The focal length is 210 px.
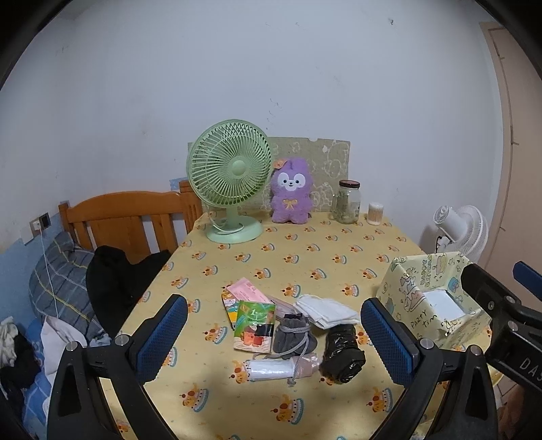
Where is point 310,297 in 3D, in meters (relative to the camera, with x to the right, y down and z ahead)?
(0.056, 0.092, 0.303)

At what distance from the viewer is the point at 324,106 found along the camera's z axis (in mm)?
613

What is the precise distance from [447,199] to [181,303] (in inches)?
44.03

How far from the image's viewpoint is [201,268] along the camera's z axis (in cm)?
45.1

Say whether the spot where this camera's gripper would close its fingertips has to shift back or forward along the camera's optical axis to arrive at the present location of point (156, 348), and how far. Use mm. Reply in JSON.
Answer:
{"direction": "back", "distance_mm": 61}

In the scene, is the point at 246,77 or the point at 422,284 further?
the point at 246,77

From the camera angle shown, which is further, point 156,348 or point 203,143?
point 203,143

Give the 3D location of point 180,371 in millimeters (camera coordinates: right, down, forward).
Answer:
(-128, 185, 222)

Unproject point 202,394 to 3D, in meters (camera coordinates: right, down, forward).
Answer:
(-0.089, 0.198, 0.195)

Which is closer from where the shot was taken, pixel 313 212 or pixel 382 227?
pixel 382 227

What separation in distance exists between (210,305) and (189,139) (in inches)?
23.55

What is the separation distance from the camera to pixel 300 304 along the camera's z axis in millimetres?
290

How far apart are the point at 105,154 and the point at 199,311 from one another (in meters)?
0.850

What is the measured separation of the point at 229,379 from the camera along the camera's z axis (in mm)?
220

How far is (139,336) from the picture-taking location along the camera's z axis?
0.066m

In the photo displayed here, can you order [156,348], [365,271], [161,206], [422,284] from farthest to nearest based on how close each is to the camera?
[161,206], [365,271], [422,284], [156,348]

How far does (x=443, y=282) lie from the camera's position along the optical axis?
31.8 centimetres

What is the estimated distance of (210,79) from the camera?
561mm

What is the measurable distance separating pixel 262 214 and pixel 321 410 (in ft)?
2.119

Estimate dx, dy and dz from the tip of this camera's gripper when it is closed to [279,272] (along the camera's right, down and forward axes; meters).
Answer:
(0.013, 0.043, 0.313)

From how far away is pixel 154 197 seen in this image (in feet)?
2.373

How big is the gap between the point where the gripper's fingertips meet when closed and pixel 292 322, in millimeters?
145

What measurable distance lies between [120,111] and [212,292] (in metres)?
0.841

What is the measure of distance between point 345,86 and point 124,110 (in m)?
0.874

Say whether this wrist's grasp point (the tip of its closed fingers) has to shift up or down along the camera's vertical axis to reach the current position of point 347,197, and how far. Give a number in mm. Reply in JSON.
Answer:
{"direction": "up", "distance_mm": 161}

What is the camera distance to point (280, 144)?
0.679 meters

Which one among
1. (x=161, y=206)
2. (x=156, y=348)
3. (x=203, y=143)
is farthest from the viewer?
(x=161, y=206)
